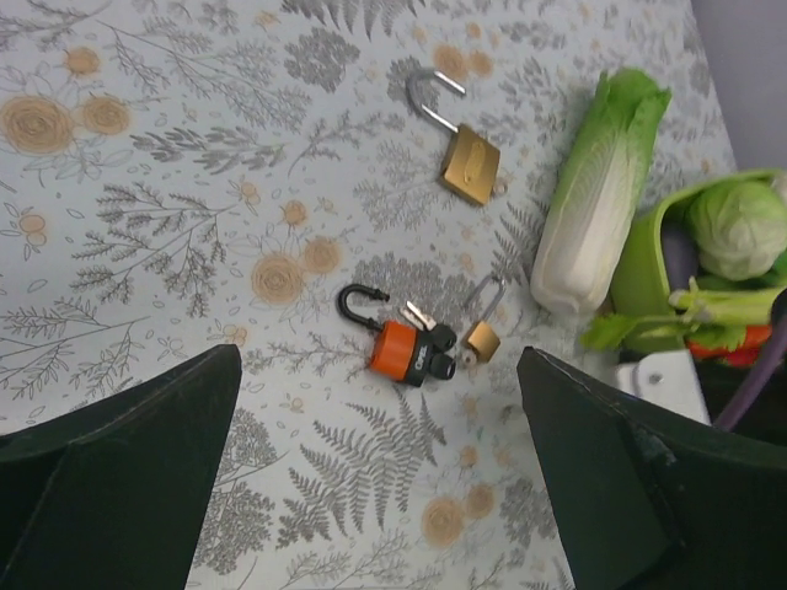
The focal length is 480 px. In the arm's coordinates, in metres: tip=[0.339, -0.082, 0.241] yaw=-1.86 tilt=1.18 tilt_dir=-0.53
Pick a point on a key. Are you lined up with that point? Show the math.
Key: at (444, 337)
Spot straight below the gripper: (231, 389)
Error right in the picture ≈ 0.167 m
Error up in the picture ≈ 0.048 m
Picture right, in the arm's axes = (cos(yaw), sin(yaw)) = (cos(-1.86), sin(-1.86)) = (-0.285, -0.958)
Picture up, in the arm's axes = (-sin(yaw), cos(yaw)) = (0.958, -0.285)
Move = error right · picture right + error up · picture up = 0.167 · (-0.285, -0.958) + 0.048 · (0.958, -0.285) = (-0.002, -0.174) m
Goal = tip + move = (0.339, -0.082) + (-0.002, -0.174) = (0.337, -0.256) m
Distance to move = √((-0.002)² + (-0.174)²) = 0.174 m
Lined up (within 0.02 m)? 0.174 ≥ 0.02, so no
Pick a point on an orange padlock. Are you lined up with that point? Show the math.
Orange padlock: at (402, 355)
Spot straight below the gripper: (231, 389)
Error right in the picture ≈ 0.122 m
Error up in the picture ≈ 0.029 m
Picture right, in the arm's axes = (cos(yaw), sin(yaw)) = (cos(-1.86), sin(-1.86)) = (-0.285, -0.958)
Picture up, in the arm's axes = (-sin(yaw), cos(yaw)) = (0.958, -0.285)
Move = error right · picture right + error up · picture up = 0.122 · (-0.285, -0.958) + 0.029 · (0.958, -0.285) = (-0.007, -0.125) m
Goal = tip + move = (0.339, -0.082) + (-0.007, -0.125) = (0.332, -0.207) m
Distance to move = √((-0.007)² + (-0.125)²) = 0.125 m
Lined up (within 0.02 m)? 0.125 ≥ 0.02, so no
